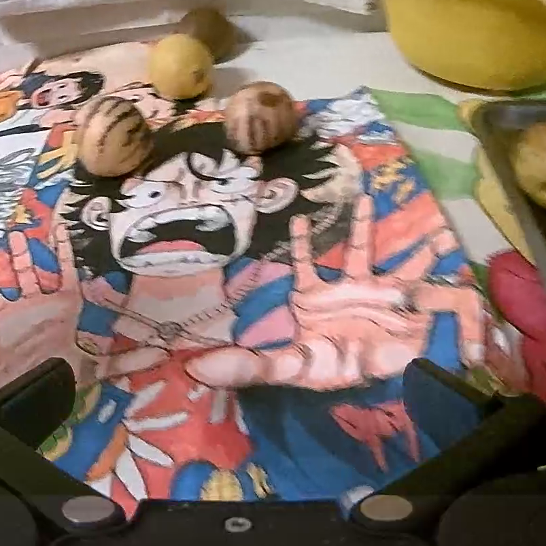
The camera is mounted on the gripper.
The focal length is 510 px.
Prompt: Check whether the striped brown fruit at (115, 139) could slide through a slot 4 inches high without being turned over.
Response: yes

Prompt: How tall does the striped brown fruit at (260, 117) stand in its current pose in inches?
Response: 1.6 inches

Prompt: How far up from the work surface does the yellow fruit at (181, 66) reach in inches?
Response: 1.9 inches

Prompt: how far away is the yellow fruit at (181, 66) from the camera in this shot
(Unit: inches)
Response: 15.4 inches

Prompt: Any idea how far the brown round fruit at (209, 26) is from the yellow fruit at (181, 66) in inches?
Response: 3.9 inches

